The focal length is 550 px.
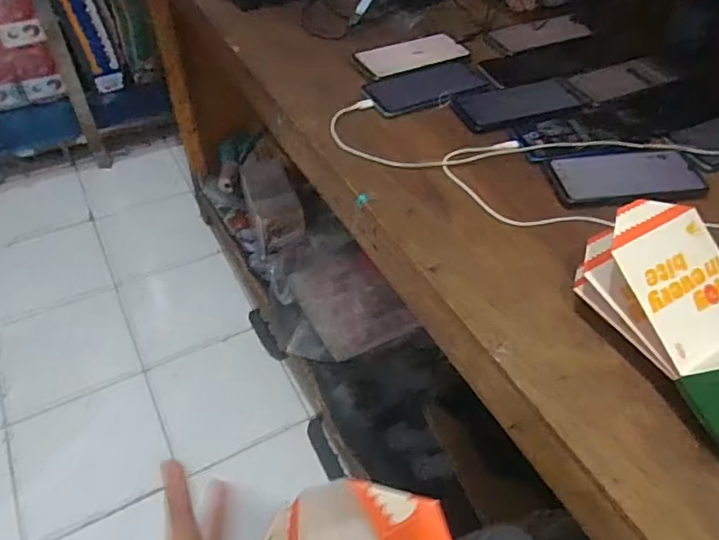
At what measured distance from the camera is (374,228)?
0.578m

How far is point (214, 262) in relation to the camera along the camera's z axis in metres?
1.644

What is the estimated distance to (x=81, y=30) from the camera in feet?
5.608

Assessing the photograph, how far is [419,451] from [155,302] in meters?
0.856

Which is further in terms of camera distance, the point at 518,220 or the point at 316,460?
the point at 316,460

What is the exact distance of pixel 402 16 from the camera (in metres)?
0.872

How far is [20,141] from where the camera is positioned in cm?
183.4

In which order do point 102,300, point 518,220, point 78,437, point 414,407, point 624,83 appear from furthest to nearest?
point 102,300 → point 78,437 → point 414,407 → point 624,83 → point 518,220

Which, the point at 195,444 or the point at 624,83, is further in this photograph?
the point at 195,444

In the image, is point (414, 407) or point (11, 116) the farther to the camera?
point (11, 116)

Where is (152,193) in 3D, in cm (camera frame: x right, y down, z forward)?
(-68.8, -25.4, 185.7)

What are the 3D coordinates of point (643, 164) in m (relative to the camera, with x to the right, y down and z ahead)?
(0.318, -0.117, 0.600)

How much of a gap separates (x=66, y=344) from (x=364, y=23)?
110.6cm

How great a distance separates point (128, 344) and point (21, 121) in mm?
945

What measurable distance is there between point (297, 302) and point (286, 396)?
28.3 centimetres

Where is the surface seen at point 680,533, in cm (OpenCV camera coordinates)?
(22.7, 18.6, 37.5)

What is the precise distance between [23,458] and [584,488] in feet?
4.076

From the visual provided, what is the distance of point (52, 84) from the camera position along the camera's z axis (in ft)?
5.840

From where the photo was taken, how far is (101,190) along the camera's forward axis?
5.841 ft

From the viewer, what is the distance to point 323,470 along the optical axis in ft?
3.994

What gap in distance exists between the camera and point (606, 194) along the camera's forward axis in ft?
1.909

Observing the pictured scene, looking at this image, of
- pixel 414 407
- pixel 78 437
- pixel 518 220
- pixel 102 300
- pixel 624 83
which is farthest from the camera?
pixel 102 300

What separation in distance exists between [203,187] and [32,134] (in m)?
0.700
